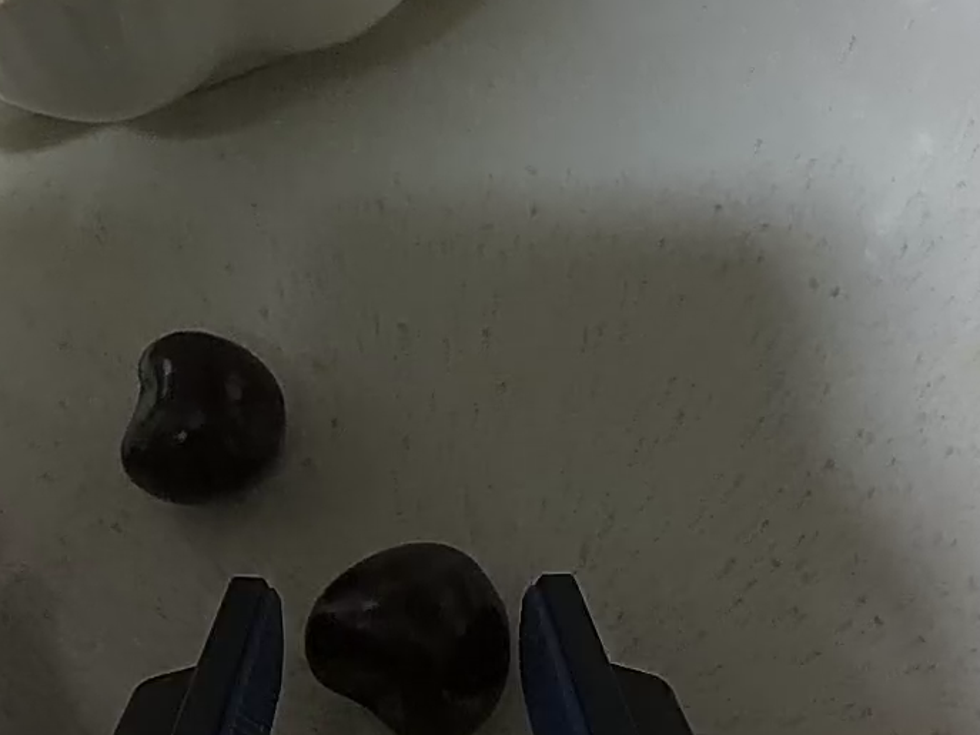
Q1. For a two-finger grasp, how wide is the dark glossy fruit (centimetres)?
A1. 3

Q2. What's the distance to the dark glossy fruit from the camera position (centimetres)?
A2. 14

